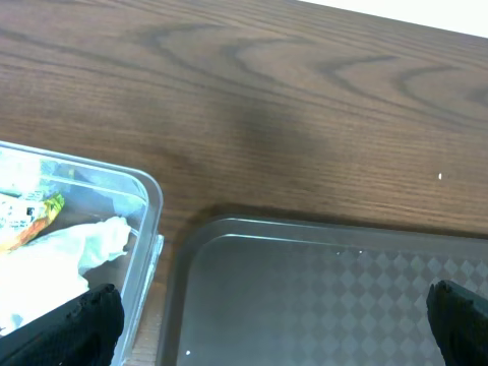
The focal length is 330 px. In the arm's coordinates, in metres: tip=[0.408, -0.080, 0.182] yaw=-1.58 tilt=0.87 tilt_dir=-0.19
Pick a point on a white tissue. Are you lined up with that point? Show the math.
White tissue: at (39, 280)
Spot straight below the gripper: (221, 312)
Gap right in the picture ~ -0.129 m
Gap up in the picture ~ 0.018 m
Picture right, in the arm's axes = (cos(yaw), sin(yaw)) = (cos(-1.58), sin(-1.58)) = (-0.009, -1.000)
Picture up, in the arm's axes = (-sin(yaw), cos(yaw)) = (1.000, -0.009)
Move = gap right * picture right + gap up * picture up = -0.129 * (-0.009, -1.000) + 0.018 * (1.000, -0.009) = (0.019, 0.129) m
Target = tip + move = (0.408, -0.080) + (0.019, 0.129) = (0.427, 0.049) m
Length of the move = sqrt(0.019**2 + 0.129**2) = 0.130 m
Lined up (within 0.02 m)? 0.130 >= 0.02, so no
